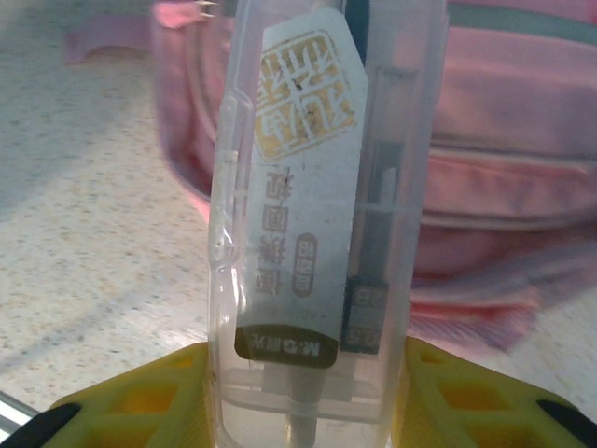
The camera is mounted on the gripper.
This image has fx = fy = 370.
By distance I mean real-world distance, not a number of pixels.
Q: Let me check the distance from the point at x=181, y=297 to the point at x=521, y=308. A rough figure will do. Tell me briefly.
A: About 211 mm apart.
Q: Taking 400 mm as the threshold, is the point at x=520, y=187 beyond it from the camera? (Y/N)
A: N.
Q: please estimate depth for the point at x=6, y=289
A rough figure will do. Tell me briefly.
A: Around 278 mm.
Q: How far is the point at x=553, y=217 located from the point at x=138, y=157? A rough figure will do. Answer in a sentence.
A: My estimate is 267 mm.
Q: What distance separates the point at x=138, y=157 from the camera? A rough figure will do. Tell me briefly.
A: Looks like 270 mm.
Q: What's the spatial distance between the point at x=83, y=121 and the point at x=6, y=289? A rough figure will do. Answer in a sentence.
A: I'd say 142 mm.
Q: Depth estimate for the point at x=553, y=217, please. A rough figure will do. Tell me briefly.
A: Estimated at 183 mm.
